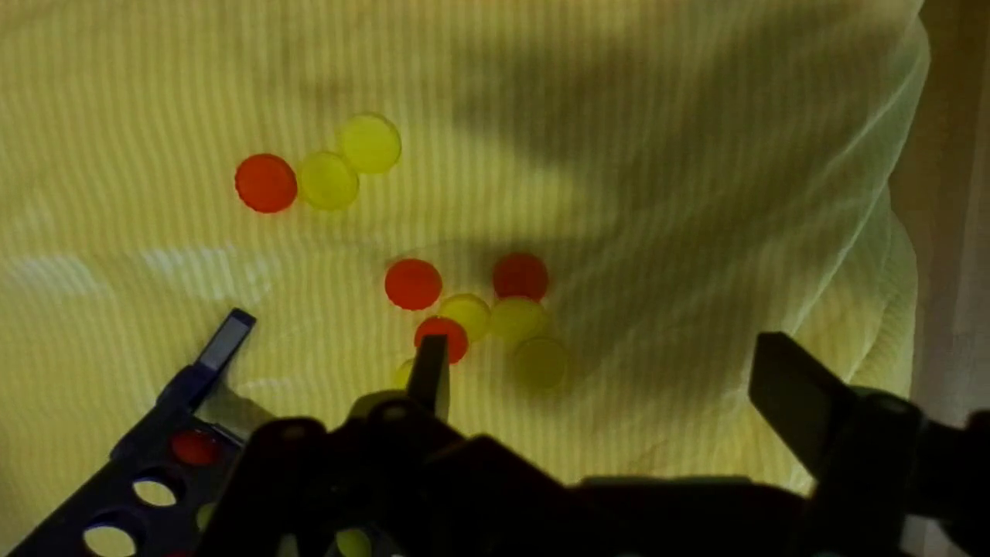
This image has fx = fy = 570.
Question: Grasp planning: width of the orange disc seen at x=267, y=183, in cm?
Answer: roughly 3.4 centimeters

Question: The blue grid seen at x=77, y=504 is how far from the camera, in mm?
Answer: roughly 247 millimeters

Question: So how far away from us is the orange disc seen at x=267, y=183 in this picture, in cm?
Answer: roughly 30.9 centimeters

